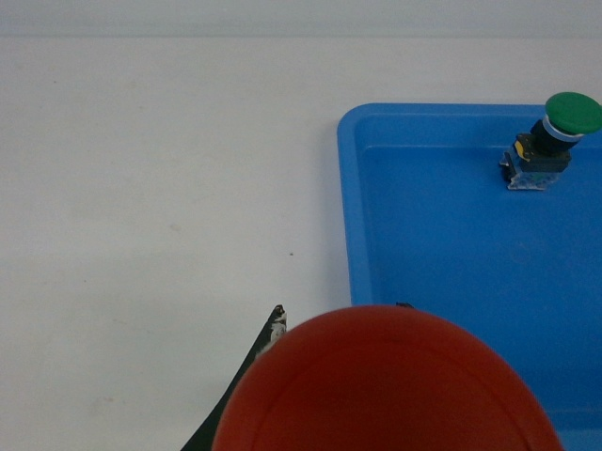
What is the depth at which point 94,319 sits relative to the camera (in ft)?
0.834

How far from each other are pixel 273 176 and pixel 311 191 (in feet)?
0.116

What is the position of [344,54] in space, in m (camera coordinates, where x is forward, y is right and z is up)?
(0.405, 0.040, 0.198)

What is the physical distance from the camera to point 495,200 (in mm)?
309

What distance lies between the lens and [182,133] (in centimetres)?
33.9

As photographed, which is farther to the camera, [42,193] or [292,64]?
[292,64]

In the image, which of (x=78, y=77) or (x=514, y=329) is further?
(x=78, y=77)

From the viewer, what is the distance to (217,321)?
0.842ft

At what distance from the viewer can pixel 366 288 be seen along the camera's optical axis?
238 millimetres

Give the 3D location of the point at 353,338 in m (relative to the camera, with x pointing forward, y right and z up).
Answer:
(0.073, 0.009, -0.019)

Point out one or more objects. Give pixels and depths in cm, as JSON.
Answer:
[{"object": "blue box", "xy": [351, 207], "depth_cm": 26.8}]

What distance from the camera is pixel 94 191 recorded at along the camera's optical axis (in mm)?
306

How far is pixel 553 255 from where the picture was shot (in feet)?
0.941

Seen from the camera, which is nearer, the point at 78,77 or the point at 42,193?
the point at 42,193

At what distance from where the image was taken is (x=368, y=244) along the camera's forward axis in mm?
257

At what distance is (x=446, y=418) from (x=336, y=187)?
25.7 centimetres

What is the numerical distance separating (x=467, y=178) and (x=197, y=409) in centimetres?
26.9

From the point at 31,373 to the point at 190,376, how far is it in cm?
9.8
